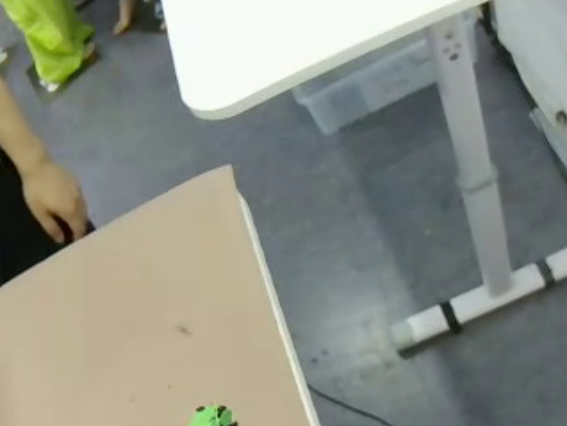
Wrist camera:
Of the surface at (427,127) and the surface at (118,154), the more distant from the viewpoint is the surface at (118,154).
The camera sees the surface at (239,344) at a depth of 0.47m.
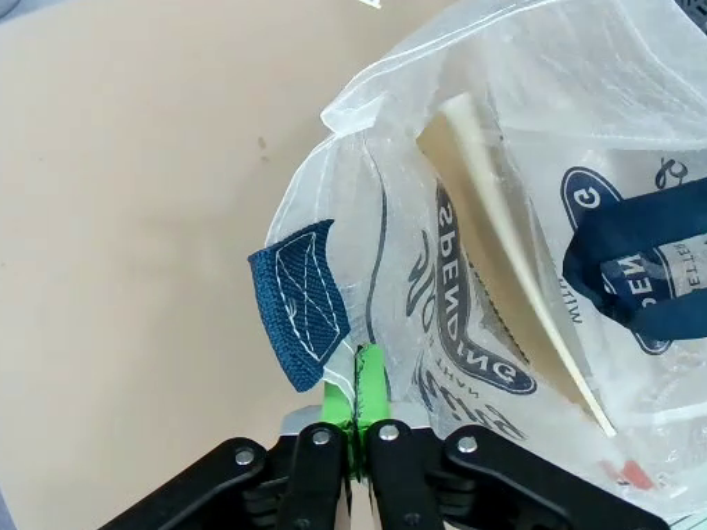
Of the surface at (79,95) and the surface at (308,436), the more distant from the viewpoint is the surface at (79,95).
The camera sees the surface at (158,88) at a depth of 0.36m.
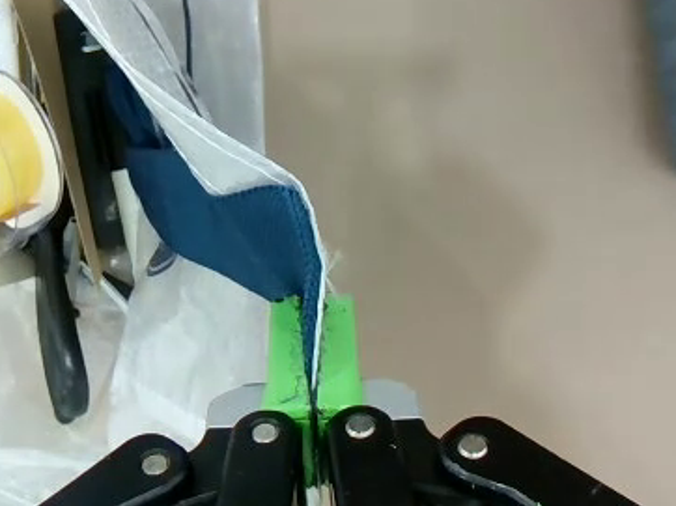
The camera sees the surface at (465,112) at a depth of 0.35m.
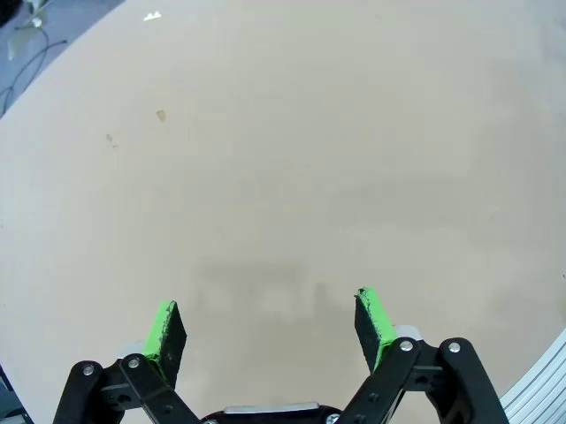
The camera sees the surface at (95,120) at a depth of 0.28m.
